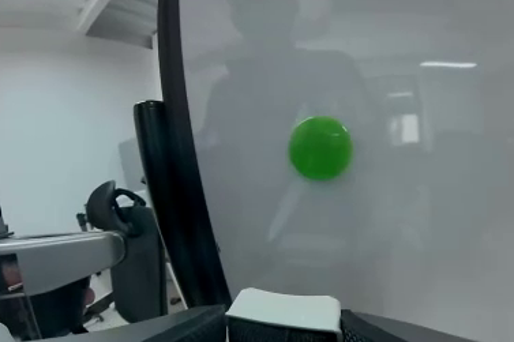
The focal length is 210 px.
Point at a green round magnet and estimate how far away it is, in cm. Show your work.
Location: (319, 147)
Edges: (321, 116), (321, 180)
Size in the image = 180 - 116 = 64 px
True size ≈ 3.2 cm
Distance = focal length · true size / size in the image = 210 · 3.2 / 64 = 10.5 cm
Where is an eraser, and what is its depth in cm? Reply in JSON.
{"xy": [284, 337], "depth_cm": 8.0}
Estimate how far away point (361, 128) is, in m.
0.094
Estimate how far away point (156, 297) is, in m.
0.539
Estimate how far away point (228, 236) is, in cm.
13.1
